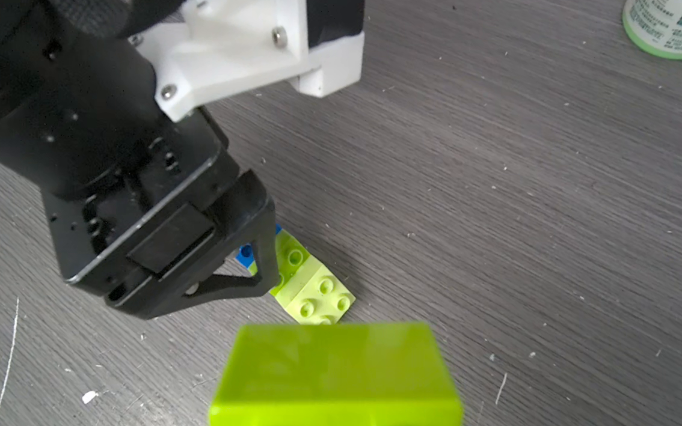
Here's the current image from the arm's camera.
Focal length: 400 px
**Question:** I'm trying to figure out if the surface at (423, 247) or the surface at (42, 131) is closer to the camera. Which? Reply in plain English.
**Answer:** The surface at (42, 131) is closest.

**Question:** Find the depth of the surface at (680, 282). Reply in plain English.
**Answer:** I'd say 21.3 centimetres.

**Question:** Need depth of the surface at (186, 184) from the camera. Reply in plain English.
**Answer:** It's about 12.5 centimetres away.

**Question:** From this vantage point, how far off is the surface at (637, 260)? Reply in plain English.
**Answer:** 22.2 centimetres from the camera.

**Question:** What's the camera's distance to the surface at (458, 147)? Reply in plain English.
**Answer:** Maybe 27.0 centimetres.

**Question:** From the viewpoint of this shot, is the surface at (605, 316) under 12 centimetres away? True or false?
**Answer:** false

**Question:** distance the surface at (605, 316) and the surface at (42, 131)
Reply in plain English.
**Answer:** Approximately 25.8 centimetres.

